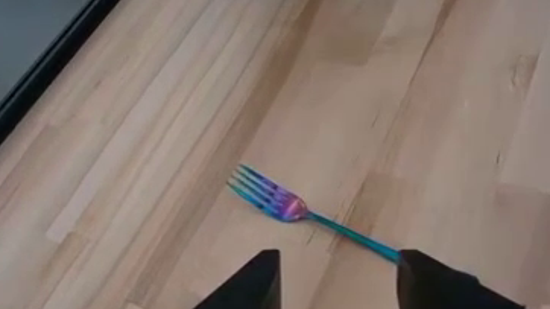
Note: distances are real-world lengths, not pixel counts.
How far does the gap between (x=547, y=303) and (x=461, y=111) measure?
6.47 inches

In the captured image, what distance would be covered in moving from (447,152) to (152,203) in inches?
9.76

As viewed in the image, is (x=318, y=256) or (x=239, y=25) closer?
(x=318, y=256)

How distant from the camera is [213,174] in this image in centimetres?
42.8

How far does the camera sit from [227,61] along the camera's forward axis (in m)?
0.508

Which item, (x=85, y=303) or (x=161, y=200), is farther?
(x=161, y=200)

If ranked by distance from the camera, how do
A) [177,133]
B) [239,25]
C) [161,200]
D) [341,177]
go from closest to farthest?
[341,177], [161,200], [177,133], [239,25]

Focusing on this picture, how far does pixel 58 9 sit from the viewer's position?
2357 mm

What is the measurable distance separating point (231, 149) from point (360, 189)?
124 millimetres

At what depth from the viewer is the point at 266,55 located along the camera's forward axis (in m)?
0.497

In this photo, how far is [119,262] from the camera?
0.401m

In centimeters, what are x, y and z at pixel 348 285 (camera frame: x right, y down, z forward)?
(5.2, 9.1, 33.6)

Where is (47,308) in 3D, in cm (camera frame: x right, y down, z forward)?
(-18.3, 12.4, 39.4)

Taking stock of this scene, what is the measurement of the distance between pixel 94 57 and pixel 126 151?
0.529ft

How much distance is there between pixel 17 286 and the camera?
41.6 centimetres

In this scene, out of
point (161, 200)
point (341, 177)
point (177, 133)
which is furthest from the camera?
point (177, 133)

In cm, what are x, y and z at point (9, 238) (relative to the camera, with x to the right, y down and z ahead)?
(-24.0, 7.6, 45.0)

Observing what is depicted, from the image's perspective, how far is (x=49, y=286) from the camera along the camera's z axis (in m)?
0.407

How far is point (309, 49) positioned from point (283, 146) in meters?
0.116

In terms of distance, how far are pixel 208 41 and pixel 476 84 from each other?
10.87 inches

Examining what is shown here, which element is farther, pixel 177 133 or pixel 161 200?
pixel 177 133

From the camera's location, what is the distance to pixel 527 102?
383 mm

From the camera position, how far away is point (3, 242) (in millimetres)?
450
